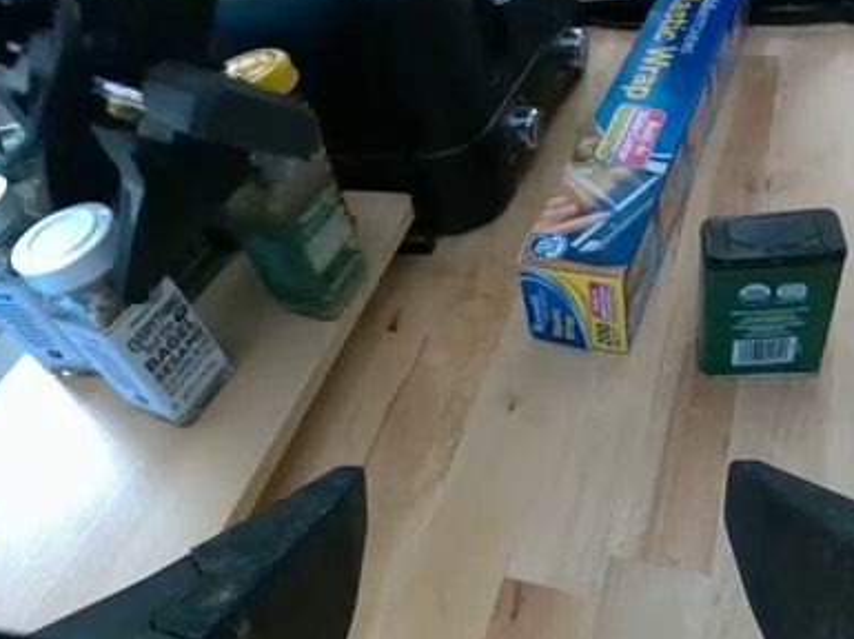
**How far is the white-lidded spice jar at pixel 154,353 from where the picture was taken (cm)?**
I'd estimate 34.2 centimetres.

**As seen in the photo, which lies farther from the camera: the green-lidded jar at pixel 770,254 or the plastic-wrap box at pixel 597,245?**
The plastic-wrap box.

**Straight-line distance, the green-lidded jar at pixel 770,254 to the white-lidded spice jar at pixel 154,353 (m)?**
Close to 0.284 metres.

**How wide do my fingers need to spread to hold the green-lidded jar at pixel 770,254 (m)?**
Close to 0.058 metres.

